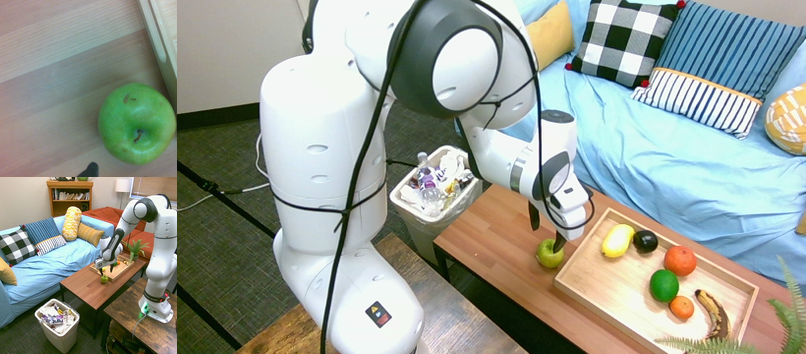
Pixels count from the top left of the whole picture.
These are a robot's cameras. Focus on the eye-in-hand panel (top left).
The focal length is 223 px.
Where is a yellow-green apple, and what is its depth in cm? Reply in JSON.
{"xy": [137, 123], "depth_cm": 17.9}
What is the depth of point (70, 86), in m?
0.236
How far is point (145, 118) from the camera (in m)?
0.178
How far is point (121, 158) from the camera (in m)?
0.186
